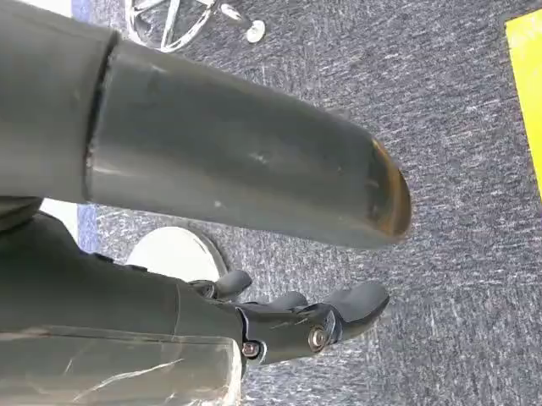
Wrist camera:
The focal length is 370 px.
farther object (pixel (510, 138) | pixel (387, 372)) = pixel (387, 372)
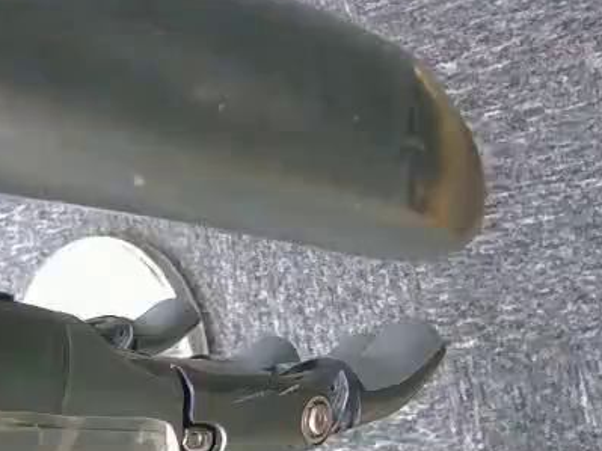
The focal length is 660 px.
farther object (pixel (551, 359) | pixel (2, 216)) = pixel (2, 216)
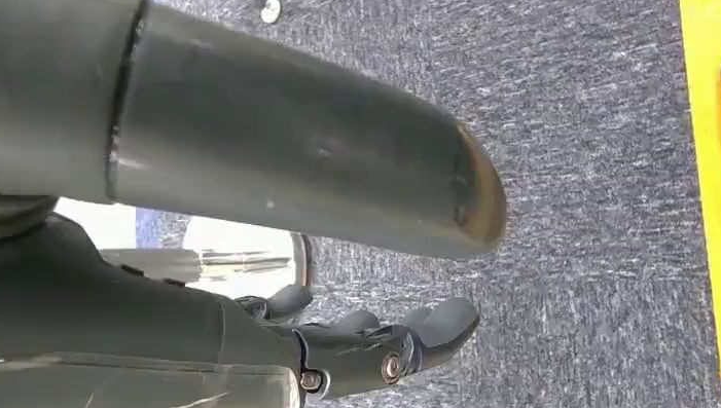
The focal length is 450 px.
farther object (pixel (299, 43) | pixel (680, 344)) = pixel (299, 43)
